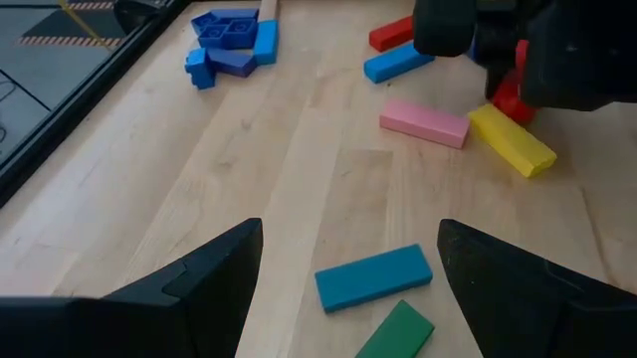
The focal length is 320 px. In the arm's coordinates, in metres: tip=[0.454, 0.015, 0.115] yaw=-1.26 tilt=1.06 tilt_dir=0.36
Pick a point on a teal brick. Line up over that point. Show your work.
Teal brick: at (373, 276)
Going straight down, the gripper lands at: (357, 334)
Error right in the image ≈ 0.013 m
Error up in the image ≈ 0.031 m
Image right, in the arm's axes = (cos(yaw), sin(yaw)) = (cos(-1.26), sin(-1.26)) = (0.306, -0.952)
Image up, in the arm's axes = (-sin(yaw), cos(yaw)) = (0.952, 0.306)
Move = error right × image right + error up × image up = 0.013 × (0.306, -0.952) + 0.031 × (0.952, 0.306) = (0.033, -0.003) m
Target = tip + move = (0.454, 0.015) + (0.033, -0.003) = (0.487, 0.012) m
Length of the move = √(0.033² + (-0.003)²) = 0.033 m
Lined up before moving (within 0.02 m)? 0.033 ≥ 0.02, so no
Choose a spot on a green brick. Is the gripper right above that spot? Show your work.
Green brick: at (395, 331)
Going straight down, the gripper lands at: (357, 334)
Error right in the image ≈ 0.022 m
Error up in the image ≈ -0.003 m
Image right, in the arm's axes = (cos(yaw), sin(yaw)) = (cos(-1.26), sin(-1.26)) = (0.306, -0.952)
Image up, in the arm's axes = (-sin(yaw), cos(yaw)) = (0.952, 0.306)
Move = error right × image right + error up × image up = 0.022 × (0.306, -0.952) + (-0.003) × (0.952, 0.306) = (0.004, -0.022) m
Target = tip + move = (0.454, 0.015) + (0.004, -0.022) = (0.458, -0.007) m
Length of the move = √(0.004² + (-0.022)²) = 0.022 m
Lined up (within 0.02 m)? 0.022 ≥ 0.02, so no
